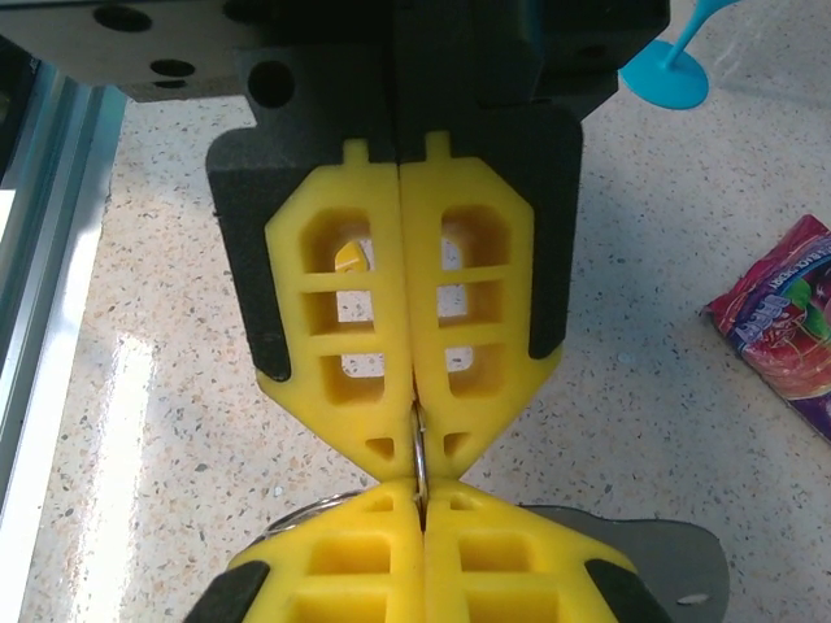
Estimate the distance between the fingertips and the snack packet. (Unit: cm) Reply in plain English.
Straight-line range from the fingertips to the snack packet: 26.7 cm.
